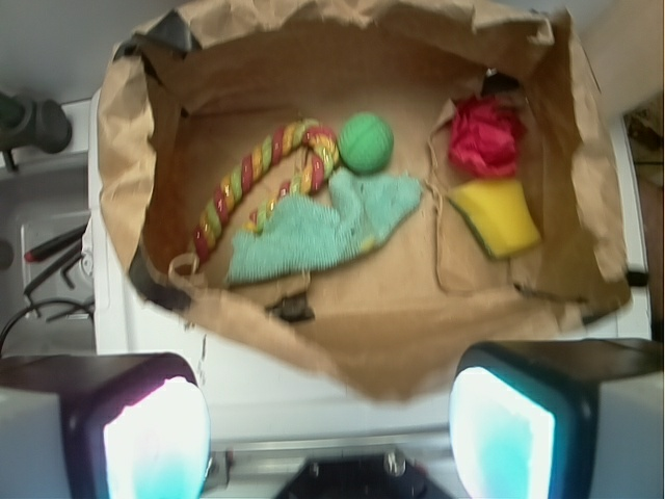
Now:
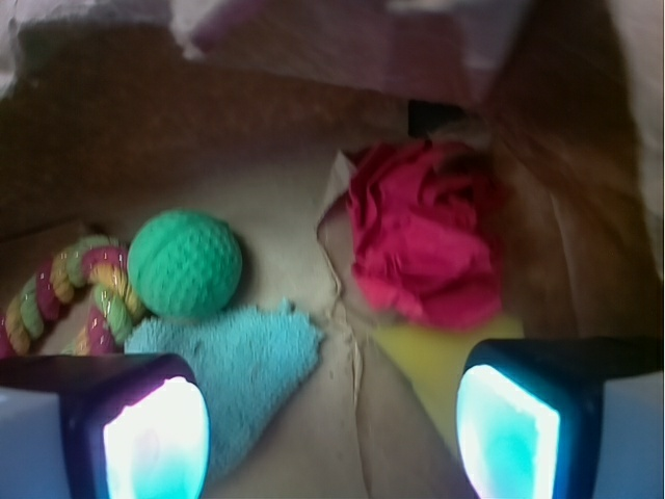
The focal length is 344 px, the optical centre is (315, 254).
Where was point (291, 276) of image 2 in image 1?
[409, 160]
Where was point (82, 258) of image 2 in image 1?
[305, 129]
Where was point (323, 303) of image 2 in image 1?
[424, 175]
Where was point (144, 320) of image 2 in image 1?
[340, 169]
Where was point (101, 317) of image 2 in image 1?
[319, 162]
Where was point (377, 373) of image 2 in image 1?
[447, 213]
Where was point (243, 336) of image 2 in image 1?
[385, 185]
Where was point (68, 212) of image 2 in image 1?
[280, 103]
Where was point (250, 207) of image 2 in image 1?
[390, 119]
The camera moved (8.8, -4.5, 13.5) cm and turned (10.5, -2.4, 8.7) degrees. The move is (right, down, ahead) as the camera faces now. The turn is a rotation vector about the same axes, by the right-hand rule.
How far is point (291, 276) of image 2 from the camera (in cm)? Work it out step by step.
Same point in image 1: (409, 160)
Lens distortion: small
With the camera's turn undone = (409, 160) rotated by (-10.5, 2.4, -8.7) degrees = (411, 211)
Disparity in x = 411 - 291 = 120 px
Pixels from centre = 411 - 315 = 96 px
Depth = (focal length * move right - pixels from centre * move ahead) / disparity = (344 * 8.8 - 96 * 13.5) / 120 = (3027.2 - 1296) / 120 = 1731.2 / 120 = 14.4 cm
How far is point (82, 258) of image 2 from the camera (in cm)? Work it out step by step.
Same point in image 1: (305, 129)
Lens distortion: too large to triangulate
Estimated depth ~ 13.7 cm
